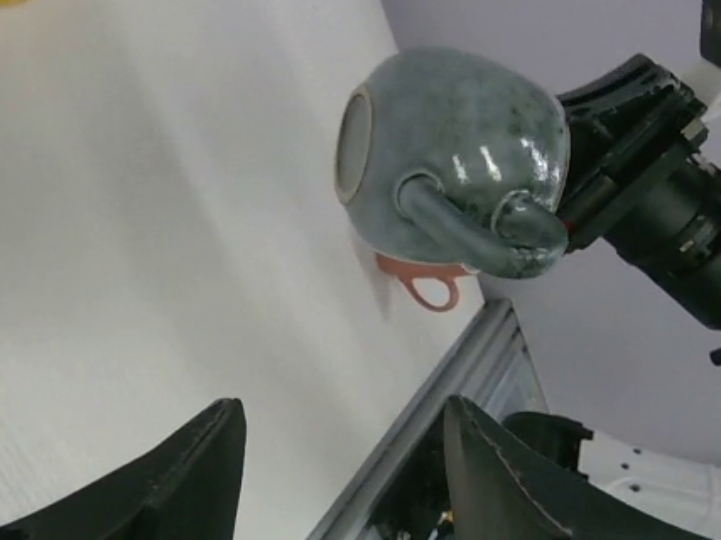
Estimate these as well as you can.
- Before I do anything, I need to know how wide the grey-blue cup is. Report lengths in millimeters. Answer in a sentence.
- To fit around the grey-blue cup, the fingers should spread 99mm.
